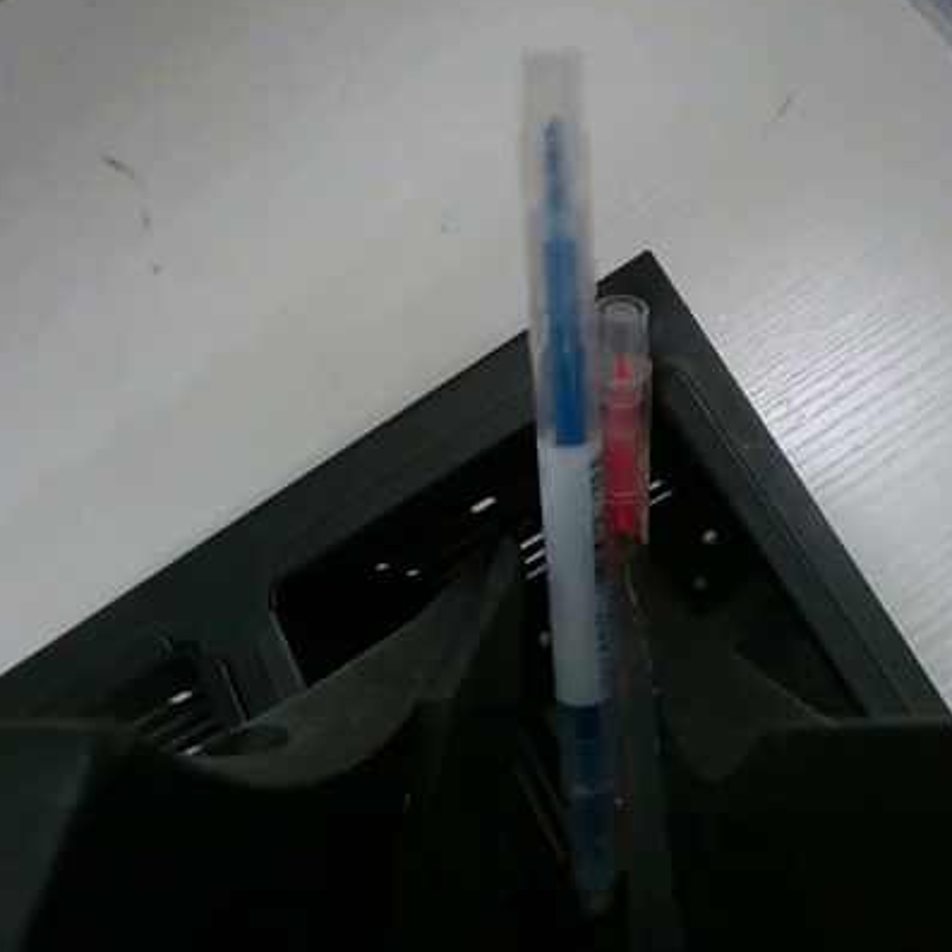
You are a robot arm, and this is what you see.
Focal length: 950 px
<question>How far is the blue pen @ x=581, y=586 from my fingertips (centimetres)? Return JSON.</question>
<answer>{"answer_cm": 0.6}</answer>
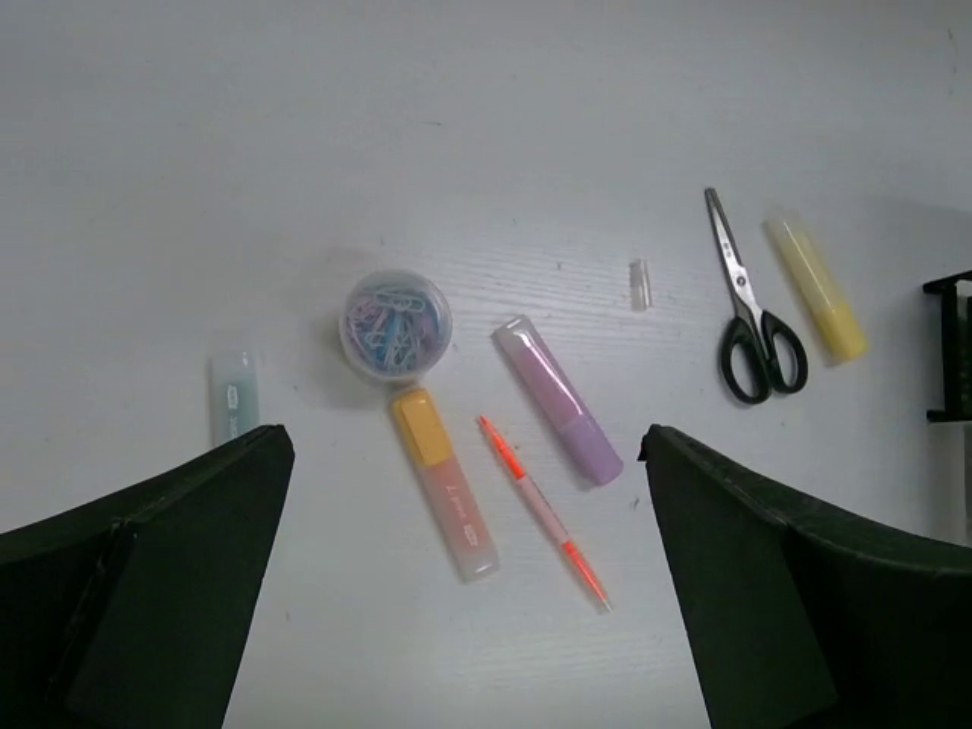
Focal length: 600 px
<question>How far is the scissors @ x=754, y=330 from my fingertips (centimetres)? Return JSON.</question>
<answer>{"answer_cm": 33.1}</answer>
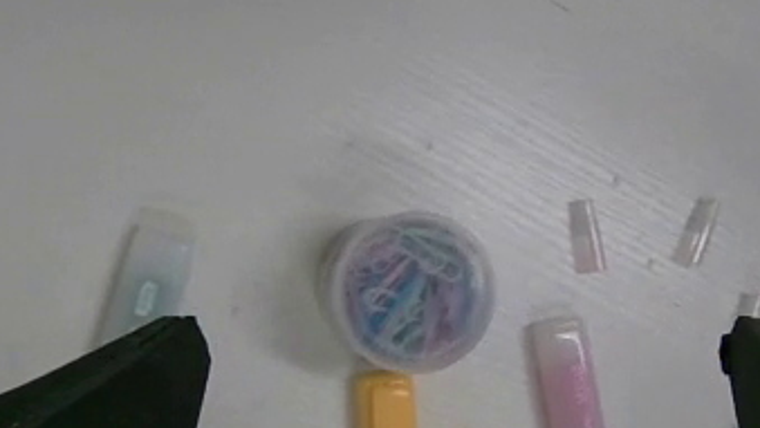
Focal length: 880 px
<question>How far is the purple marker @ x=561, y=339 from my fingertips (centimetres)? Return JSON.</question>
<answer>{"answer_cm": 23.6}</answer>
